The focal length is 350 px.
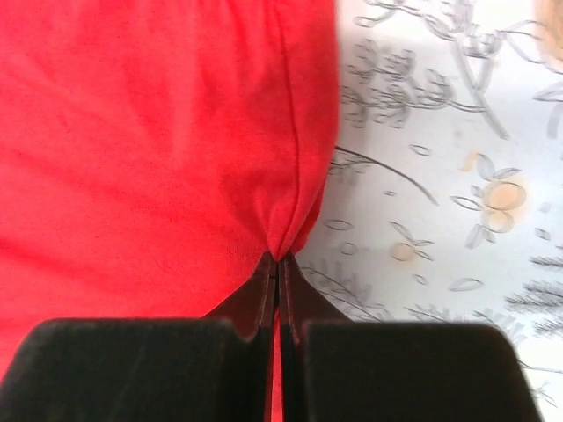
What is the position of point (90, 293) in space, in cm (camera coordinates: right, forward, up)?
(-9.2, 16.5, -3.8)

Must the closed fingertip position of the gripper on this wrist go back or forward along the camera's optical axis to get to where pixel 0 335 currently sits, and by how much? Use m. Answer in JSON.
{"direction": "forward", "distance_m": 0.030}

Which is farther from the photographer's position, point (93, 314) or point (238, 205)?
point (93, 314)

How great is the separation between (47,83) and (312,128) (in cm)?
10.9

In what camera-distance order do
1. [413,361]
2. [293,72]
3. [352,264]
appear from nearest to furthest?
[413,361]
[293,72]
[352,264]

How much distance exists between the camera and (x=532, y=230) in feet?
0.427

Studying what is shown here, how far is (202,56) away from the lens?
0.127 meters

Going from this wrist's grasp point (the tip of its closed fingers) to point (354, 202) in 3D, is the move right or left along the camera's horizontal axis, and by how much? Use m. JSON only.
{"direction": "right", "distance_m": 0.030}

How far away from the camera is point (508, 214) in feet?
0.426

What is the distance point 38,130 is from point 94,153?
2.6 cm

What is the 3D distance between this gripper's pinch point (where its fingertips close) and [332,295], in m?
0.030

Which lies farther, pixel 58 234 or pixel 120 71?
pixel 58 234

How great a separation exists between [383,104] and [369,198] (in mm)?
36

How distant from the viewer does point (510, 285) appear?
5.43 inches

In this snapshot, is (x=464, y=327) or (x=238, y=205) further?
(x=238, y=205)

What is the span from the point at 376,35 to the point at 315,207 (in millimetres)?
67

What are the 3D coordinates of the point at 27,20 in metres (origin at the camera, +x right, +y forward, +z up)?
(-0.098, 0.133, 0.075)

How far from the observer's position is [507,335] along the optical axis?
14.4 centimetres

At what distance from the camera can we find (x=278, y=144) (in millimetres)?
133

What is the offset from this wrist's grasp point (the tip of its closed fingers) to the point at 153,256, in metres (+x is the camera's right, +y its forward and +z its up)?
(-0.056, 0.006, 0.001)

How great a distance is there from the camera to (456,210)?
5.24 inches

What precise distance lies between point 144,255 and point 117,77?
75 mm

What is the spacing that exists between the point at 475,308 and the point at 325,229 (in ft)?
0.232

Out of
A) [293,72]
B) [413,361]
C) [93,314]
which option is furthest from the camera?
[93,314]

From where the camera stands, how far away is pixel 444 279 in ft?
0.466

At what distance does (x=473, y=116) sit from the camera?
0.401 ft

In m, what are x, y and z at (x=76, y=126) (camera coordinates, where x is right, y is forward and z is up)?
(-0.085, 0.142, 0.037)
